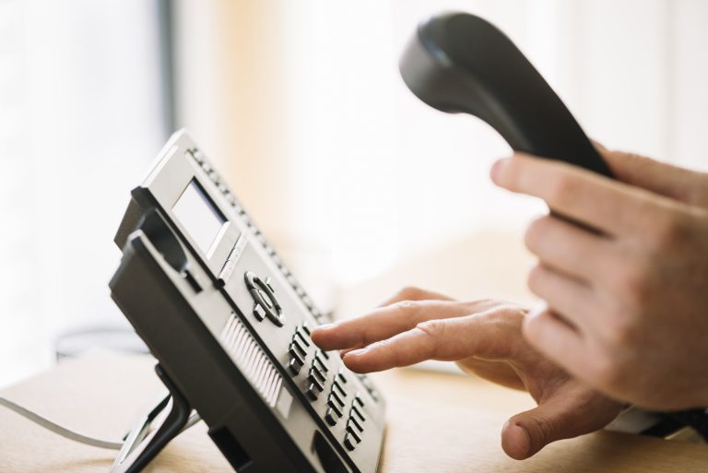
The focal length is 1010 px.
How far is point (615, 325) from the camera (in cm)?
45.9
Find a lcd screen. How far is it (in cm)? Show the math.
Location: (198, 216)
Opposite edges: (187, 185), (211, 245)
Apparent span = √((211 − 187)² + (245 − 185)²) = 65 px
Physical span ≈ 3.8 cm
Depth = focal length × physical span ÷ apparent span = 1010 × 3.8 ÷ 65 = 59.0 cm
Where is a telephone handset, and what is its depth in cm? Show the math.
Location: (493, 88)
Opposite edges: (416, 33), (611, 173)
Apparent span = √((611 − 416)² + (173 − 33)²) = 240 px
Physical span ≈ 12.4 cm
Depth = focal length × physical span ÷ apparent span = 1010 × 12.4 ÷ 240 = 52.2 cm
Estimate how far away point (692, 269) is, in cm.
45.6
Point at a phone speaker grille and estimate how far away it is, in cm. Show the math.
Location: (251, 360)
Opposite edges: (226, 322), (277, 400)
Apparent span = √((277 − 226)² + (400 − 322)²) = 93 px
Physical span ≈ 4.9 cm
Depth = focal length × physical span ÷ apparent span = 1010 × 4.9 ÷ 93 = 53.2 cm
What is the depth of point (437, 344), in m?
0.613
